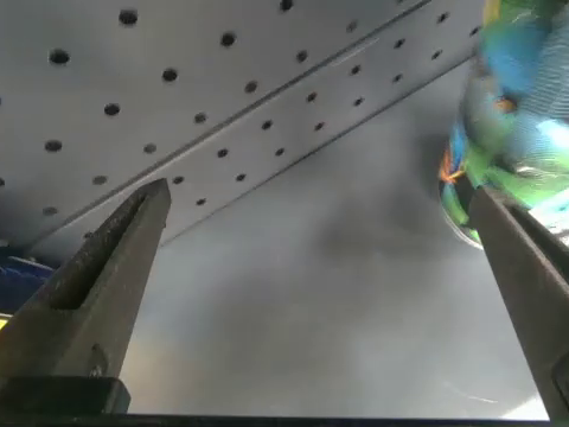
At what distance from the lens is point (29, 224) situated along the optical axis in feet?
0.509

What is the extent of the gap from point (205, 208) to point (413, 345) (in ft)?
0.382

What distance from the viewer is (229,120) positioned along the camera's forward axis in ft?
0.537

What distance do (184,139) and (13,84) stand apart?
0.060m

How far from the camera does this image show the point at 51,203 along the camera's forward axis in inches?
6.01

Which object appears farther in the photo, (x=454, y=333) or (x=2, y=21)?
(x=454, y=333)

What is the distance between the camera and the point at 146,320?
0.612 ft

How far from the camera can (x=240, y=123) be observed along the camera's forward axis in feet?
0.550

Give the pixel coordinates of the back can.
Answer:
(556, 119)

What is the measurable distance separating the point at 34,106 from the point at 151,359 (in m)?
0.117

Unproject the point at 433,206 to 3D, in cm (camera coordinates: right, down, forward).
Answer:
(7.1, -0.3, 18.3)

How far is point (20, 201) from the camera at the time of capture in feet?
0.477

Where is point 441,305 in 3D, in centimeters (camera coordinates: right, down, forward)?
(6.7, 3.9, 16.4)

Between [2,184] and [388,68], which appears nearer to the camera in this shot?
[2,184]

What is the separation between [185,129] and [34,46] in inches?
2.27

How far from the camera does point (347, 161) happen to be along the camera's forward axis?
201 millimetres

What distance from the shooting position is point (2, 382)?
0.064 metres

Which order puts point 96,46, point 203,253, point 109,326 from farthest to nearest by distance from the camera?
point 203,253
point 96,46
point 109,326
